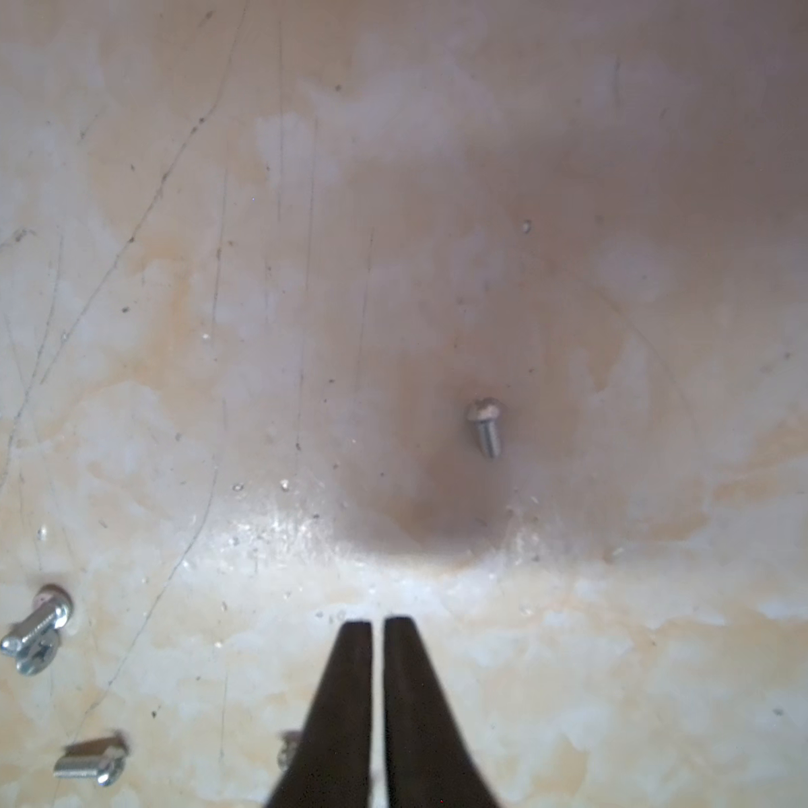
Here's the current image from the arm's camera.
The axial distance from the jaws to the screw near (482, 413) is 4.0 cm.
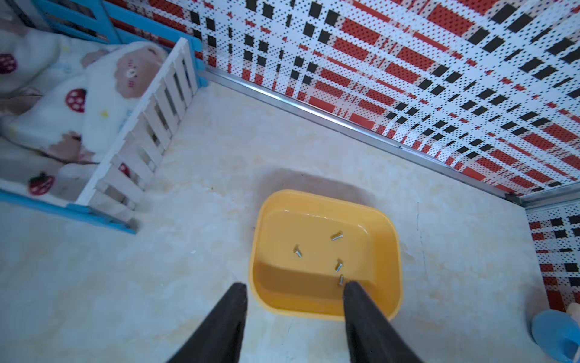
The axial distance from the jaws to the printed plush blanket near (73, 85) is 24.5 cm.
